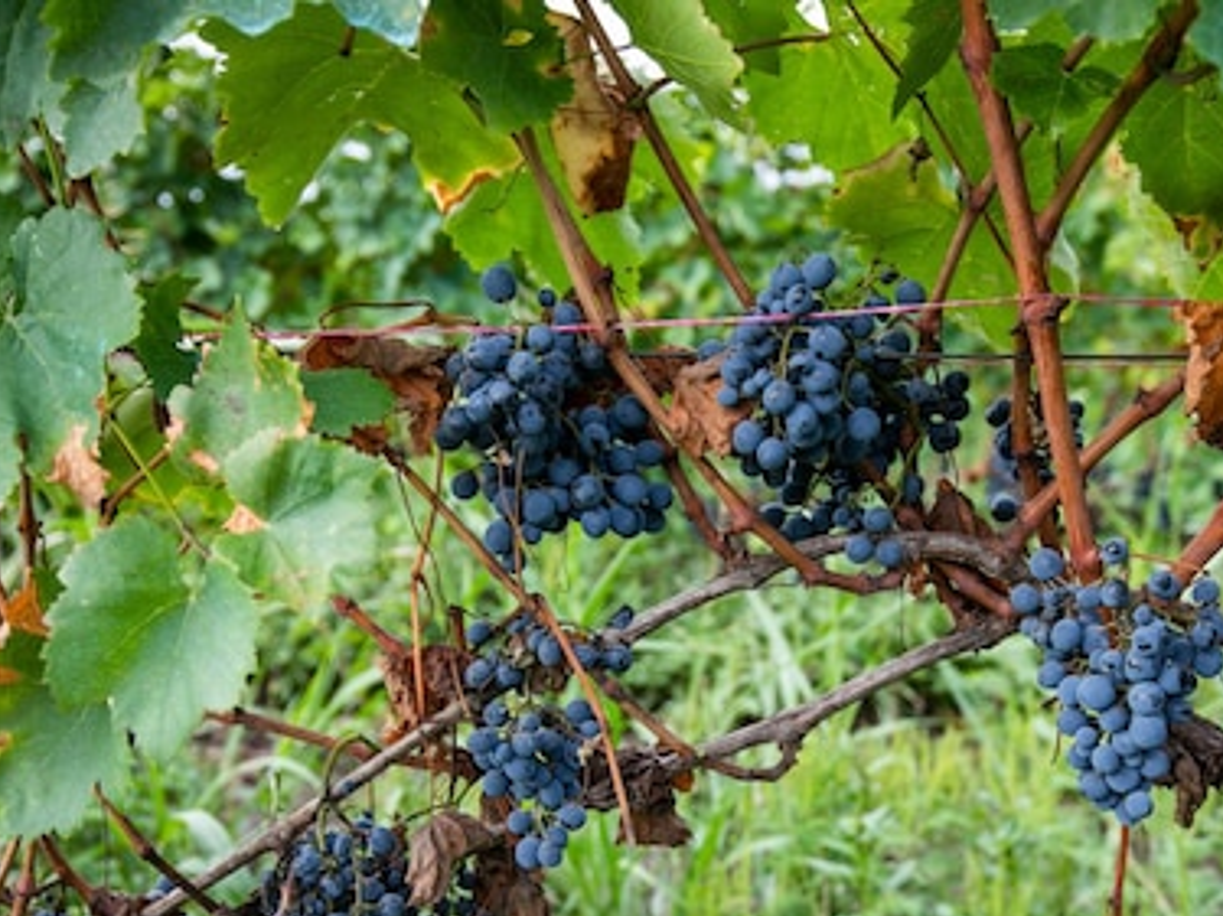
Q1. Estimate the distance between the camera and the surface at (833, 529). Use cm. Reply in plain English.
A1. 101.5 centimetres.

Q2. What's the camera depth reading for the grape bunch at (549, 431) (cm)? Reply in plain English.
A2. Depth: 99.4 centimetres.

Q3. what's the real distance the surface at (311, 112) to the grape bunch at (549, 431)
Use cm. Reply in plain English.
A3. 16.4 centimetres or so.

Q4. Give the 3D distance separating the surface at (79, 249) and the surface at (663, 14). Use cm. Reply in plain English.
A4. About 23.8 centimetres apart.

